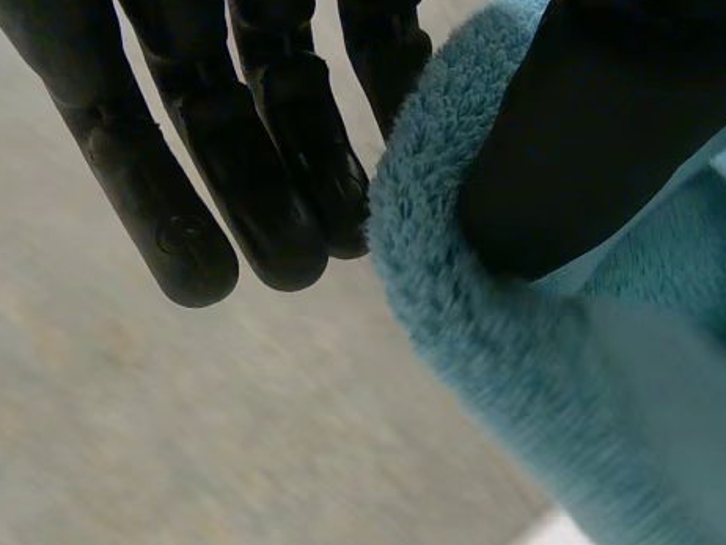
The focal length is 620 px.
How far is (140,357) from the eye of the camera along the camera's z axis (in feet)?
1.929

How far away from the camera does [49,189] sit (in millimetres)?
593

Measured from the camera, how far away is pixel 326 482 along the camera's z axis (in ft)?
1.984

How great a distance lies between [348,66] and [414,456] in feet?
1.367

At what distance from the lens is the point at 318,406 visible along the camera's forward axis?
0.614m

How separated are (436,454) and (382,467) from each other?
5.7 cm

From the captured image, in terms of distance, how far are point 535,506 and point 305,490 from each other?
245mm

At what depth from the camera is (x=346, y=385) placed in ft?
2.039

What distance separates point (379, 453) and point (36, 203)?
41.4cm

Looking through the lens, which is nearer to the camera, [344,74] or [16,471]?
[16,471]

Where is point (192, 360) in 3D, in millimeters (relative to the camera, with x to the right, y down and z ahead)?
(-166, 86, 596)

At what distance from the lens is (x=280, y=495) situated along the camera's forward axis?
1.952 ft

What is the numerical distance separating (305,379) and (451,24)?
42.4 centimetres

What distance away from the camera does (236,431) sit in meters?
0.595

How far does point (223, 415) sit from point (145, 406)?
0.244 ft

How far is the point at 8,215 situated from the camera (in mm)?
582

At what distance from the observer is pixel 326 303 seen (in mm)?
629

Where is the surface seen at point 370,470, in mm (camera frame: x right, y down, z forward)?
(7, 200, 615)

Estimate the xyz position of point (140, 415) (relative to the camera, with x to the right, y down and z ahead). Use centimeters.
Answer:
(-21.2, 13.7, 58.0)
